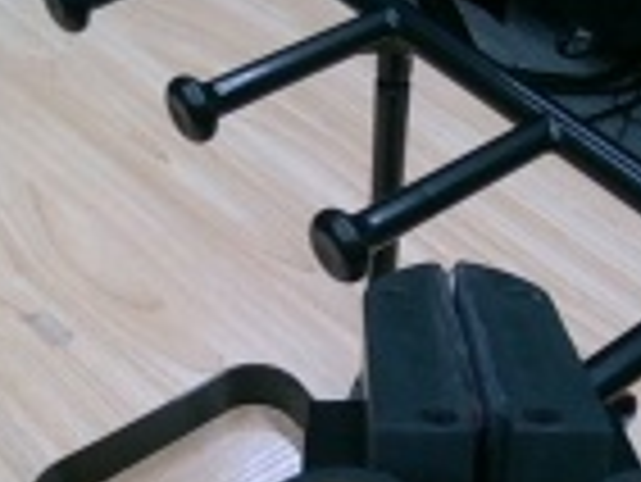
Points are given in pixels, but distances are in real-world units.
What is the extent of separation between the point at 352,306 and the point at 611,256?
0.120 metres

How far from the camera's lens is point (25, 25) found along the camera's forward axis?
21.67 inches

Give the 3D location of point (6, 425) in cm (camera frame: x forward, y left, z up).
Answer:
(35.6, 11.2, -6.6)

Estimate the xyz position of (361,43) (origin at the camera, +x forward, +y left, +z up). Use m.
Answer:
(0.201, -0.008, 0.039)

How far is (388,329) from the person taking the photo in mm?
97

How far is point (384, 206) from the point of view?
16.1 cm

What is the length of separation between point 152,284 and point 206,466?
102 mm

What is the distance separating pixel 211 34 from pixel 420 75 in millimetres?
117

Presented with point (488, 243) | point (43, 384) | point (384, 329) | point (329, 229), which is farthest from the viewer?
point (488, 243)

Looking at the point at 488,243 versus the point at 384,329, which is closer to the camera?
the point at 384,329

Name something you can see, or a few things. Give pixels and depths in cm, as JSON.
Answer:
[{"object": "pegs", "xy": [361, 234], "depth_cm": 15.7}]

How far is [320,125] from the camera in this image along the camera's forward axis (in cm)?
49.5

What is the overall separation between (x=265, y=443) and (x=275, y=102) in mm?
217

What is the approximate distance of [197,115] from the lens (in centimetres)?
18.1

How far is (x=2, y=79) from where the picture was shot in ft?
1.680

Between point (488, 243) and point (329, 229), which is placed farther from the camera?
point (488, 243)

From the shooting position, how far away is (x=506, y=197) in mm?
459

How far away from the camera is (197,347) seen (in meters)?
0.385
